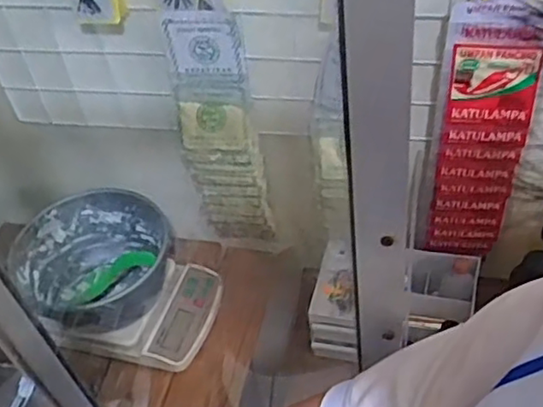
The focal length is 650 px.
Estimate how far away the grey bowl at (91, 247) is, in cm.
86.3
